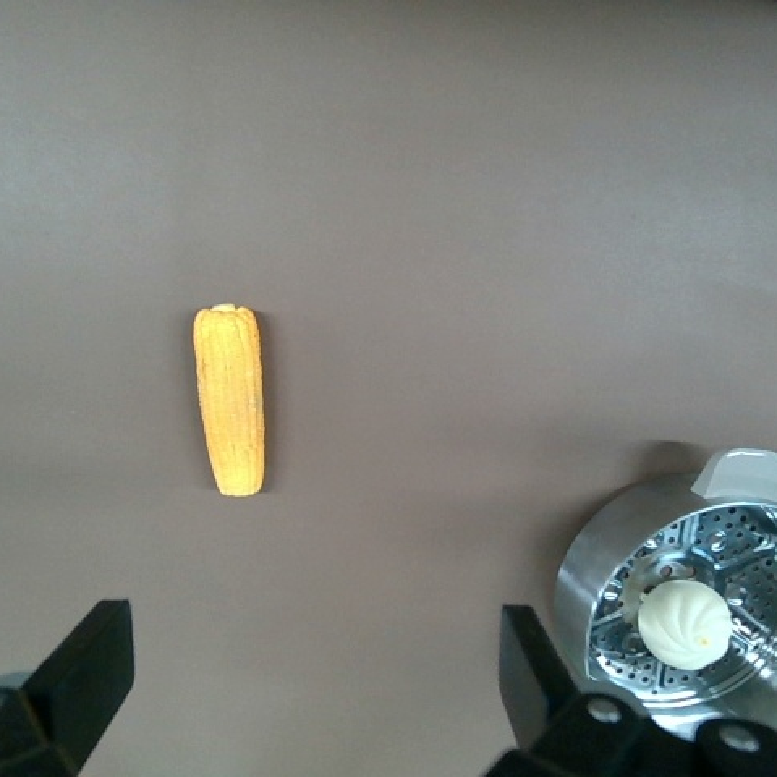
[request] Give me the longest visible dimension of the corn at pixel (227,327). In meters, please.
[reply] Looks like 0.157 meters.
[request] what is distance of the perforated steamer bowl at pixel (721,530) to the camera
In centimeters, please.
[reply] Estimated at 56.9 centimeters.
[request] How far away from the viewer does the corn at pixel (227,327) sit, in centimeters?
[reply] 47.8 centimeters from the camera.
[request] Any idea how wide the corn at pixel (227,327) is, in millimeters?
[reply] Around 48 millimeters across.
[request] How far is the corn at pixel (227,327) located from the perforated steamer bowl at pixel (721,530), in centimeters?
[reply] Estimated: 47.4 centimeters.
